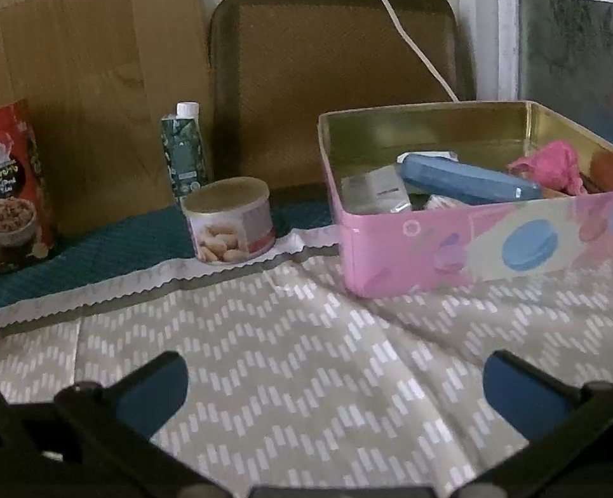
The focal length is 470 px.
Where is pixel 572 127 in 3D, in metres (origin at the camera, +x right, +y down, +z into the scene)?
(0.319, -0.147, 0.496)

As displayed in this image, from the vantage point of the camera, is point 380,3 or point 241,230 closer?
point 241,230

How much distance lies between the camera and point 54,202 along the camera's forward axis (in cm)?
57.3

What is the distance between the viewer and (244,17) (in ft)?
1.840

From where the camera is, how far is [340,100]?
24.60 inches

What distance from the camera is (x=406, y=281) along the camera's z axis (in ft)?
1.161

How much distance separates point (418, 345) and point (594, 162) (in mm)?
336

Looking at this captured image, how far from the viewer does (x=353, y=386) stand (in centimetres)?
28.5

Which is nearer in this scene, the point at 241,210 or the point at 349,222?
the point at 349,222

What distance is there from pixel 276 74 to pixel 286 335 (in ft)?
1.290

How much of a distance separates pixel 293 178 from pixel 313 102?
10.7cm

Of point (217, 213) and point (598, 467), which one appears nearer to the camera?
point (598, 467)

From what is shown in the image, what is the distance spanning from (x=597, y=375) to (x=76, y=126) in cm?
61.4

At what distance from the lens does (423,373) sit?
0.937 ft

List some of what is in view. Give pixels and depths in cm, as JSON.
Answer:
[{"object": "worktop", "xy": [267, 356], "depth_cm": 31.8}, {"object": "tin", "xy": [495, 248], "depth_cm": 34.2}]

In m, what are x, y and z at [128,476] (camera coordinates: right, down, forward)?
(-0.028, 0.035, 0.064)

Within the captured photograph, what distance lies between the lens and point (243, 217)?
0.418 metres

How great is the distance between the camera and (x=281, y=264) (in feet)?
1.364
